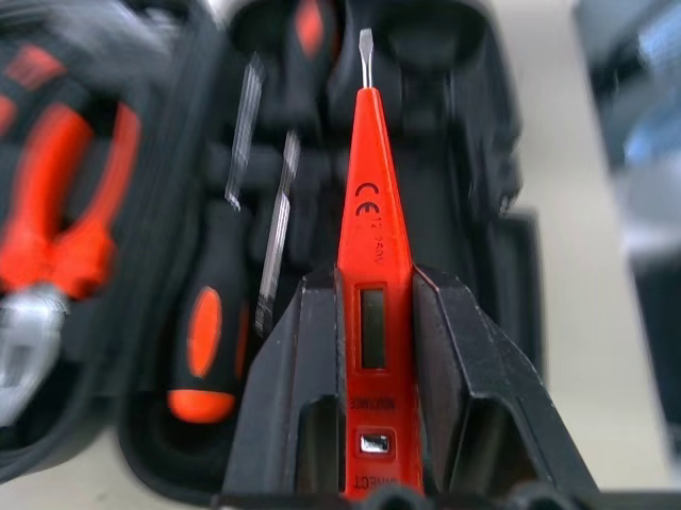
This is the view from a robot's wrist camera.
Under 17 centimetres from the camera, the slim orange tester screwdriver @ (372, 267)?

Yes

Which has the larger distance to the camera, point (103, 319) or point (329, 187)?

point (329, 187)

Given point (424, 43) and point (486, 350), return the one closer to the camera.

point (486, 350)

How far is point (291, 250) from where the picture was taken in cm?

16.7

How far is point (92, 390) from where the picture was taken in cm?

13.8

Quick one: depth of point (84, 251) in cm?

15.9

How far off is the slim orange tester screwdriver @ (372, 267) from point (103, 319) in cm?

11.0

